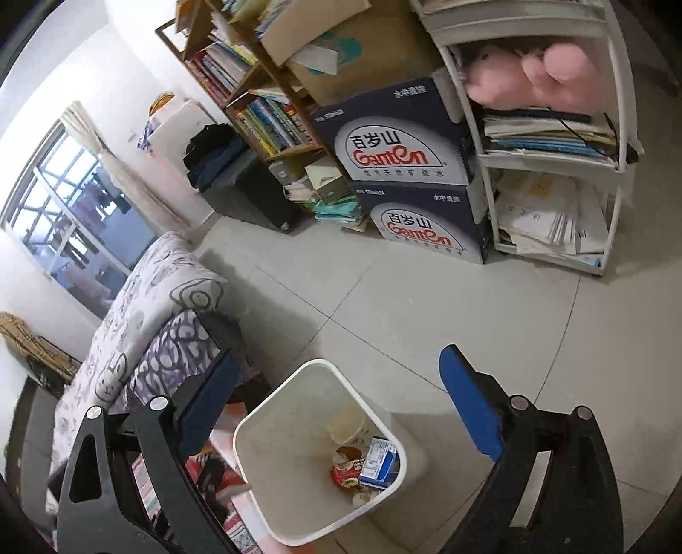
the spot at 273,360 range from camera: 80 centimetres.
the red wrapper at 345,473 depth: 40 centimetres.
the red wrapper at 345,473 to the pale cup at 348,428 straight line: 10 centimetres.
farther from viewpoint the pale cup at 348,428 vs the spot at 256,403: The spot at 256,403.
farther one between the spot at 460,70 and the spot at 164,205: The spot at 164,205.
sensor-to-spot at 348,304 distance: 79 centimetres.
